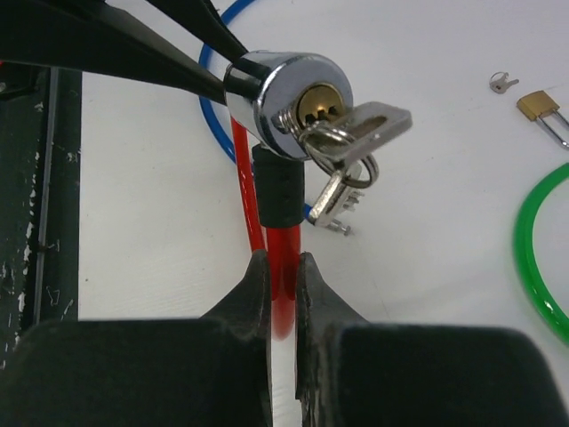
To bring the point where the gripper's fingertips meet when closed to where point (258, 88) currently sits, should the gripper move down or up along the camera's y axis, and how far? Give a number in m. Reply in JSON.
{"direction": "up", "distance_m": 0.049}

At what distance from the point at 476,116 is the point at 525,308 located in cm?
20.1

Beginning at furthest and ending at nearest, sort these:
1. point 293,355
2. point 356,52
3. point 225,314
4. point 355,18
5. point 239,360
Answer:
point 355,18, point 356,52, point 293,355, point 225,314, point 239,360

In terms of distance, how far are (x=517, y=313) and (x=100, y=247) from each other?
0.35 meters

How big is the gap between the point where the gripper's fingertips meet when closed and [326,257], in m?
0.15

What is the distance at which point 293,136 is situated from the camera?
8.5 centimetres

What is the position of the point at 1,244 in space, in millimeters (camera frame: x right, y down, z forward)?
(-262, 24, 314)

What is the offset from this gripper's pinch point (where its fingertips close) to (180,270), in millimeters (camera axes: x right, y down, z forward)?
(-90, 26, 144)

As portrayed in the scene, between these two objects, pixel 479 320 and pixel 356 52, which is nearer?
pixel 479 320

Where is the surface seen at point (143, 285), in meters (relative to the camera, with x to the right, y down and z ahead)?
(-0.120, 0.056, 0.289)

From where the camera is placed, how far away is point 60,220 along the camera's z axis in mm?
337

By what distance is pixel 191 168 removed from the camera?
13.61 inches

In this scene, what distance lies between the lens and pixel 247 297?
0.308 ft

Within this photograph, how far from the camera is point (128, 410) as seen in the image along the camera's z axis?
0.03 metres

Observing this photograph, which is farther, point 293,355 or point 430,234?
point 430,234

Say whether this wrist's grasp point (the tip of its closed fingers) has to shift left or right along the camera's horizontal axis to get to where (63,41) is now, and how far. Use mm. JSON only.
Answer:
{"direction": "left", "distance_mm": 67}

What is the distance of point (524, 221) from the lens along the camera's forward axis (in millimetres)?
290

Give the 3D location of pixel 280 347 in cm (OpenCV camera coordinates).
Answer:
(-0.5, 9.7, 25.9)

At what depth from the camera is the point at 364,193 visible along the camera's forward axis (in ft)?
1.05

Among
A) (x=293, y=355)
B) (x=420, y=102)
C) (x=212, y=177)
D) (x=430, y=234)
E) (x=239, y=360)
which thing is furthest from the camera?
(x=420, y=102)

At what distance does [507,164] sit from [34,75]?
21.31 inches

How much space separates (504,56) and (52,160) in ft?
1.72

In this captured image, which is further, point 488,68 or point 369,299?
point 488,68

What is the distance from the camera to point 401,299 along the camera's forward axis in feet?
0.89

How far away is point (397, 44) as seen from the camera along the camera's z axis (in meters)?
0.42

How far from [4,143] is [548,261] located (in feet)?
1.78
